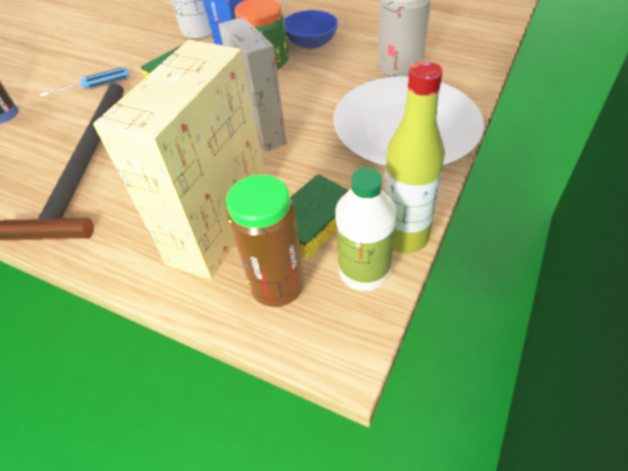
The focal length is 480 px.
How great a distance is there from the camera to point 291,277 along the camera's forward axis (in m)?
0.504

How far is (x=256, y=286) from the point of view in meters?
0.509

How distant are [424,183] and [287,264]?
16.3 cm

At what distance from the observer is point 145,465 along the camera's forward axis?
3.681ft

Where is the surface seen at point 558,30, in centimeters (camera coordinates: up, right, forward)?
(100.0, 119.0, 222.2)

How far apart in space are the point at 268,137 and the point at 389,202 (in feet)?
0.924

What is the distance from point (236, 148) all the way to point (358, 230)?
0.580 feet

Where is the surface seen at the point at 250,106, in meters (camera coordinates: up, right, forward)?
(0.147, -0.072, 0.543)

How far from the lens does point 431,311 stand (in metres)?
1.311

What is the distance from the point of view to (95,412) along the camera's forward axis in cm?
120.7

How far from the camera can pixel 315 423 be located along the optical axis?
1.148m

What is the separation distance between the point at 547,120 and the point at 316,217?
1582mm

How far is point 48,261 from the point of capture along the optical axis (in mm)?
605

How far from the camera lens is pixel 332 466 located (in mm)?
1086

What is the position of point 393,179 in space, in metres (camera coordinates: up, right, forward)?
(0.059, 0.084, 0.494)

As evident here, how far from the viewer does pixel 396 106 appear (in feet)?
2.478
